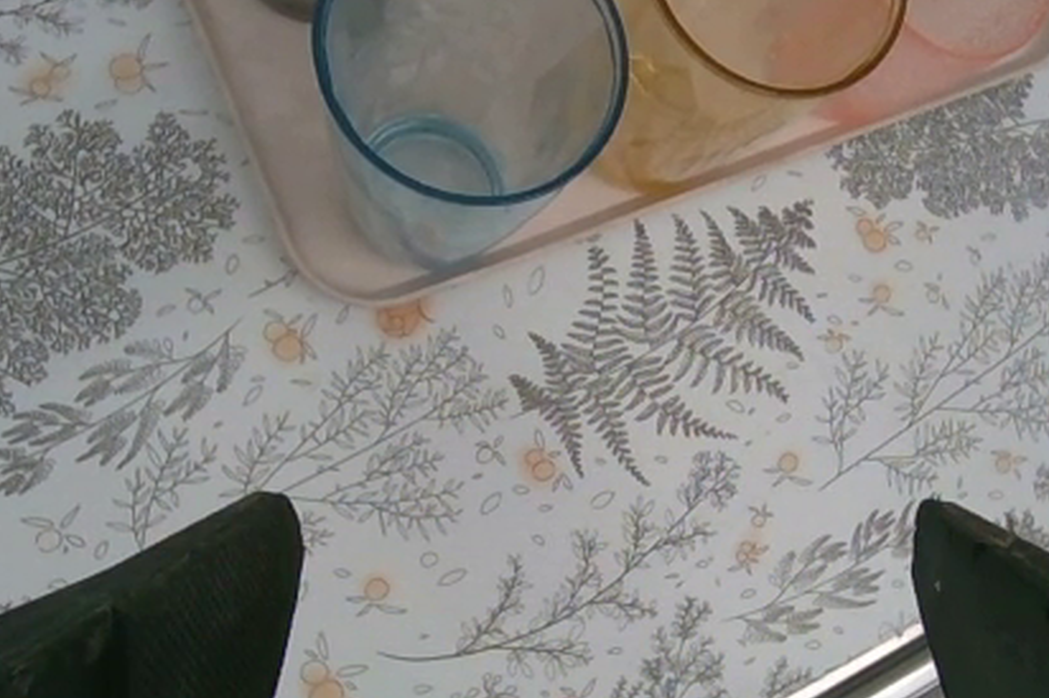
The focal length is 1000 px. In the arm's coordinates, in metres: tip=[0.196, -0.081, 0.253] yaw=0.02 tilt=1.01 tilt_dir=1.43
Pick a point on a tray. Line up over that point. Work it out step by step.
Tray: pixel (260, 47)
Spot straight below the gripper: (449, 515)
Gap right in the picture ~ -0.077 m
Gap up in the picture ~ 0.180 m
Picture right, in the arm's axes = (cos(yaw), sin(yaw)) = (cos(0.02), sin(0.02)) = (1.000, 0.020)
Picture up, in the arm's axes = (-sin(yaw), cos(yaw)) = (-0.020, 1.000)
Move = gap right * picture right + gap up * picture up = -0.077 * (1.000, 0.020) + 0.180 * (-0.020, 1.000) = (-0.081, 0.178) m
New position = tip + move = (0.196, -0.081) + (-0.081, 0.178) = (0.115, 0.097) m
Length of the move = sqrt((-0.081)**2 + 0.178**2) = 0.196 m
Already lined up (within 0.02 m)? 0.196 >= 0.02, so no
